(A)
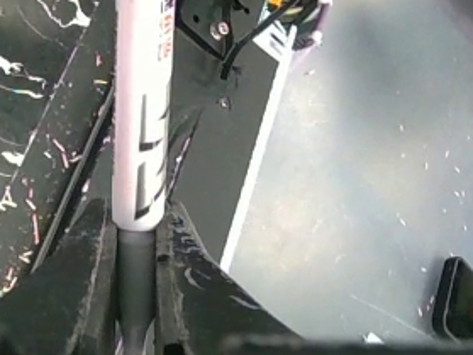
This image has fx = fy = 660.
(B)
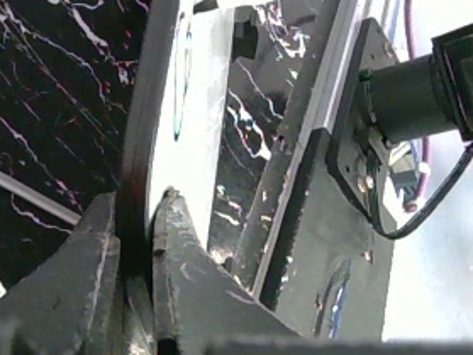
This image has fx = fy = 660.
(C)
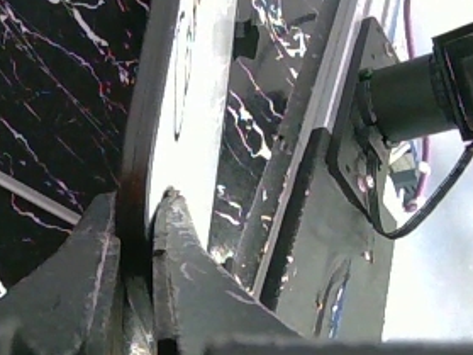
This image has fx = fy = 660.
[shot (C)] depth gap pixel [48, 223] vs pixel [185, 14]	0.14 m.
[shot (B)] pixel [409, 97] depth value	0.53 m.
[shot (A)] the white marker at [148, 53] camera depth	0.11 m.
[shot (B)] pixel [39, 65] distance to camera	0.29 m.
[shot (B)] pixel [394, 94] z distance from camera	0.54 m.
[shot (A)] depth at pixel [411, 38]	0.70 m.
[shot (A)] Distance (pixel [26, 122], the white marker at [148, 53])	0.29 m.
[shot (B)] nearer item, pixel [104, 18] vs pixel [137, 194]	Pixel [137, 194].
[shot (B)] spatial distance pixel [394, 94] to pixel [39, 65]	0.32 m.
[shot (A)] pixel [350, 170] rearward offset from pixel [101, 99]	0.17 m.
